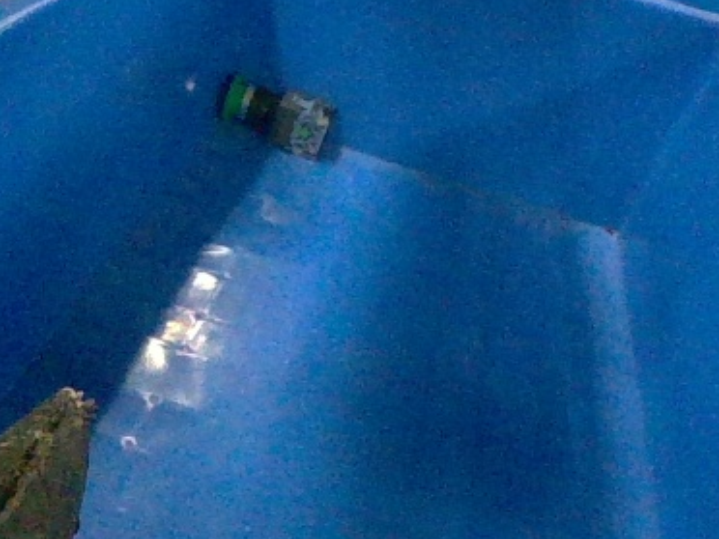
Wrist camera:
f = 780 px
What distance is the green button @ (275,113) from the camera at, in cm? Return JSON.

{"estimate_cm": 56.4}

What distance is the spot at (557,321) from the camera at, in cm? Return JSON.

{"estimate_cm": 49.4}

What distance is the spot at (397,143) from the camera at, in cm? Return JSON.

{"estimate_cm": 58.4}

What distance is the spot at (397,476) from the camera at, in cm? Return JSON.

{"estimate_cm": 37.3}

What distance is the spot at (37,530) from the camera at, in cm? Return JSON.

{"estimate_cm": 8.5}

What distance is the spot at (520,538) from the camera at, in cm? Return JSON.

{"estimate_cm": 36.3}

